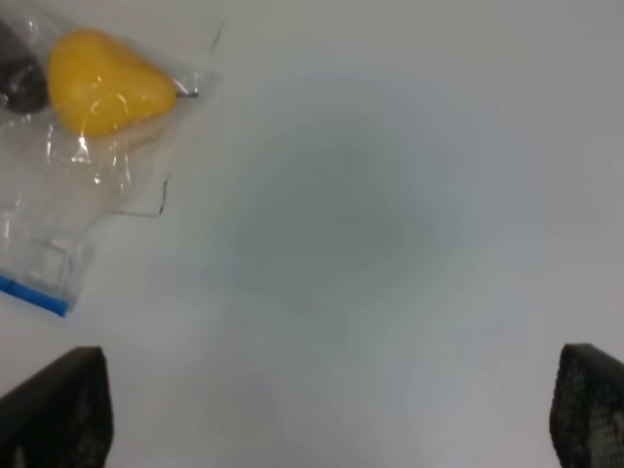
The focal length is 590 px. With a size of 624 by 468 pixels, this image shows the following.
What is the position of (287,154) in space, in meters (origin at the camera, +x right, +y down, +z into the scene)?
(-0.019, -0.069, 0.489)

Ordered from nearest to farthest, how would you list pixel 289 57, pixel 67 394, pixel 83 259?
pixel 67 394 → pixel 83 259 → pixel 289 57

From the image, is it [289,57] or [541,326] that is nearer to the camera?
[541,326]

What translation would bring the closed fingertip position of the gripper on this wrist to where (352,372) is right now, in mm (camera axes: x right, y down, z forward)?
(23, 58, 264)

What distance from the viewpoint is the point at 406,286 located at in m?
0.42

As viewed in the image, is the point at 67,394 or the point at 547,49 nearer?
the point at 67,394

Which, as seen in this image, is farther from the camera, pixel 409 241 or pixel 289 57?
pixel 289 57

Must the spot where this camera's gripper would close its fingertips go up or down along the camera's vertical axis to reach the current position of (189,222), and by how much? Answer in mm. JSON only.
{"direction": "up", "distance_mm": 42}

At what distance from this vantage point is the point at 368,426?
0.36 metres

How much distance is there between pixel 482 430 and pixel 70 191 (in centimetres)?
34.4

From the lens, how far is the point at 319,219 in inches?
17.80

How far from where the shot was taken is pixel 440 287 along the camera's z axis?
1.385 feet

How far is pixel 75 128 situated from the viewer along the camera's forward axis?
47.8cm

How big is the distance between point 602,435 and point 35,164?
466 mm

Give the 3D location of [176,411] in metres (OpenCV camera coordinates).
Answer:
(-0.082, 0.108, 0.366)

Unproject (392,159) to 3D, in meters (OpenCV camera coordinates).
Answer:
(0.069, -0.065, 0.489)

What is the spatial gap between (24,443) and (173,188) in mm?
392

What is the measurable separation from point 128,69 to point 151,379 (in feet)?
0.80

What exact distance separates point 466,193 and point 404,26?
21.0 centimetres

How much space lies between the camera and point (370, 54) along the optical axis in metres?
0.56

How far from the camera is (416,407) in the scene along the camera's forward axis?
1.223 feet

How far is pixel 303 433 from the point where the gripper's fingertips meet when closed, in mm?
257

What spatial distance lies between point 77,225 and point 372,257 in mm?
223

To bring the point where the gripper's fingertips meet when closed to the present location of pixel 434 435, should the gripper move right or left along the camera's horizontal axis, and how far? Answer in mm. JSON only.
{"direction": "right", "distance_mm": 72}

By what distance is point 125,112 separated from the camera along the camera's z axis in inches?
18.73

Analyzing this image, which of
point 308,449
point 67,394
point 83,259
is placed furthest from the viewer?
point 83,259

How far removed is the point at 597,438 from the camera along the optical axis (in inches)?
4.07
